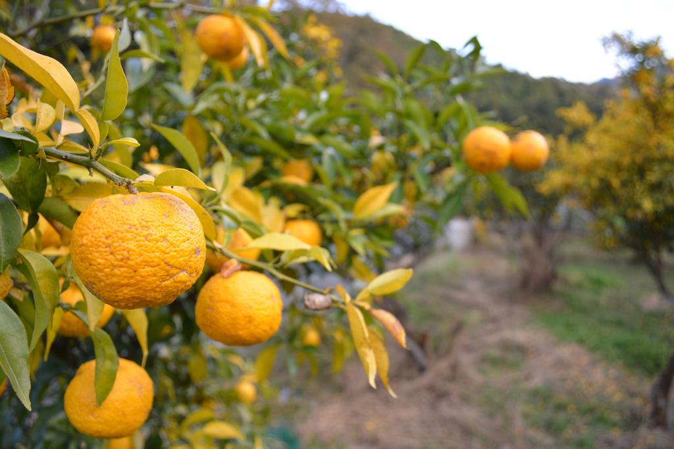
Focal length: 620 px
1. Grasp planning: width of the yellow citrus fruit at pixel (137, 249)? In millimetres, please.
My estimate is 71 millimetres.
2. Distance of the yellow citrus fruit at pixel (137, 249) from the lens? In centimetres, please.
Roughly 32.6 centimetres from the viewpoint.
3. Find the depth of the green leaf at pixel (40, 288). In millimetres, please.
About 356 millimetres from the camera.
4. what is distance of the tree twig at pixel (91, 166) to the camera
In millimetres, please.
350 millimetres, roughly.
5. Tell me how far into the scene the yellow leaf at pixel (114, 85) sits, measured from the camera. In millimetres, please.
Looks like 339 millimetres.
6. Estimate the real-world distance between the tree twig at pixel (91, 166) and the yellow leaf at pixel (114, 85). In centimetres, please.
Straight line: 4.8 centimetres.
